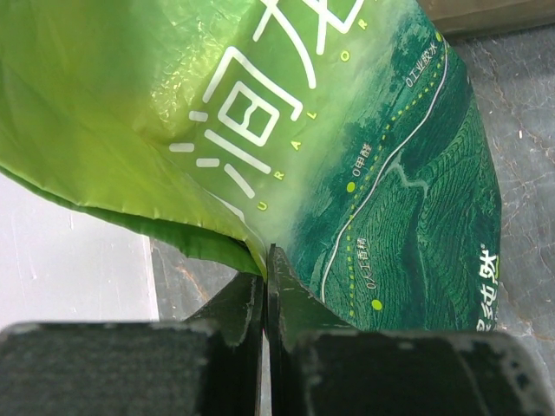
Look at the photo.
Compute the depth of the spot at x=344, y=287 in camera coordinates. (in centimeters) About 16.8 cm.
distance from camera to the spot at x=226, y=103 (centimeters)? About 14.2 cm.
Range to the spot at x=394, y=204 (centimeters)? About 17.9 cm.
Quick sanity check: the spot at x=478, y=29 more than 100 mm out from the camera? Yep.
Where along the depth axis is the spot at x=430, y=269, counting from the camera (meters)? About 0.184 m.
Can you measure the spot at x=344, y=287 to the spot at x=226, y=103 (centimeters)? About 9.4 cm.
